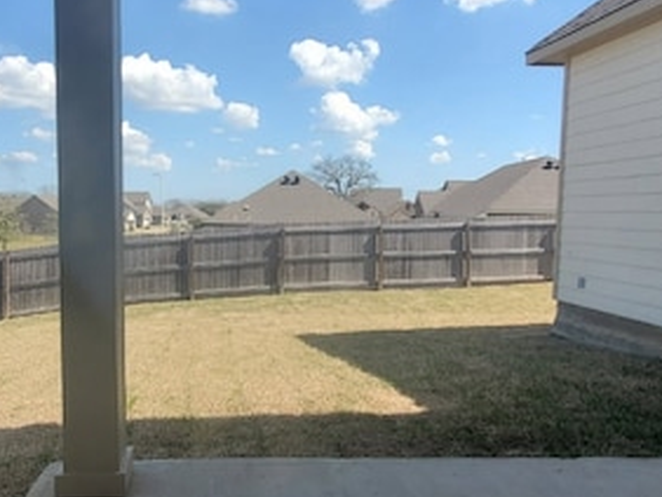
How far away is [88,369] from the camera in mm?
2255

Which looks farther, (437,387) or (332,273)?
(332,273)

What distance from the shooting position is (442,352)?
266 inches

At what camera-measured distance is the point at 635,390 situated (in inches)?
209

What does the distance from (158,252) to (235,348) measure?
515cm

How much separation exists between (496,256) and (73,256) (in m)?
12.6

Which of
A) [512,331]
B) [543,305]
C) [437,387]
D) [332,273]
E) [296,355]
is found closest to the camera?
[437,387]

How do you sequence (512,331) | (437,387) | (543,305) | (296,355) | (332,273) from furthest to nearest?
(332,273), (543,305), (512,331), (296,355), (437,387)

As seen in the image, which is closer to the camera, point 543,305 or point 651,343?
point 651,343

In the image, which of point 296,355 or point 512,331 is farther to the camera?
point 512,331

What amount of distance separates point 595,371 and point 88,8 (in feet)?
17.7

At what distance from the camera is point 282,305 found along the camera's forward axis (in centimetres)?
1090

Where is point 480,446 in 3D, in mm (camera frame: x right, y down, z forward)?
(830, 1199, 3815)

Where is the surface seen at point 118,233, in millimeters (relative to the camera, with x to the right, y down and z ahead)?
(-894, -62, 2305)

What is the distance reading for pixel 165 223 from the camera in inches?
2402

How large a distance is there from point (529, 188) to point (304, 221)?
906cm

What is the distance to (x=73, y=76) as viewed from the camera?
2.16 metres

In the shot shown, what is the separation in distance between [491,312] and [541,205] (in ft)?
52.7

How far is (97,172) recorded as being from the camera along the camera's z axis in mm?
2205

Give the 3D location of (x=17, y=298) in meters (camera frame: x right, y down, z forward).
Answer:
(-6.14, 0.99, 10.42)

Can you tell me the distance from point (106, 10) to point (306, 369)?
4409mm

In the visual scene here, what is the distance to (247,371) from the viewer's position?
19.3 ft

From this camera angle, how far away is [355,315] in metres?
9.88
